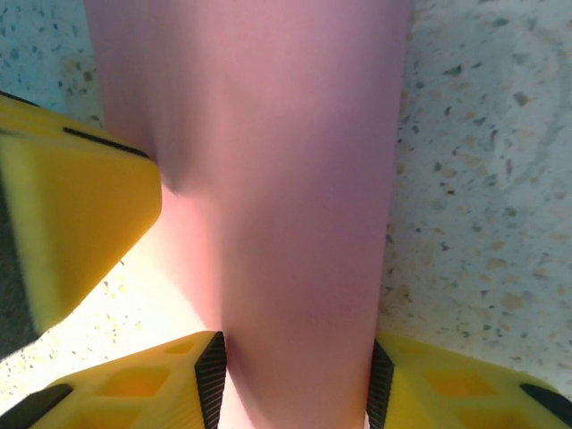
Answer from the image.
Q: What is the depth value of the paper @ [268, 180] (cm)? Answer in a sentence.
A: The paper @ [268, 180] lies at roughly 8 cm from the camera.
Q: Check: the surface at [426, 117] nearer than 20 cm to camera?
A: Yes.
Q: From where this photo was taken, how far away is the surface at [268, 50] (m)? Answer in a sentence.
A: From the lens, the surface at [268, 50] is about 0.07 m away.
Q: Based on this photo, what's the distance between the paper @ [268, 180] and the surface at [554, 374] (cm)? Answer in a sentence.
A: distance from the paper @ [268, 180] to the surface at [554, 374] is roughly 8 cm
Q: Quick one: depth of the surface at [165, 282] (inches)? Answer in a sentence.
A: In camera coordinates, the surface at [165, 282] has a depth of 5 in.
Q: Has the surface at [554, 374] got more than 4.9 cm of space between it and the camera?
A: Yes.
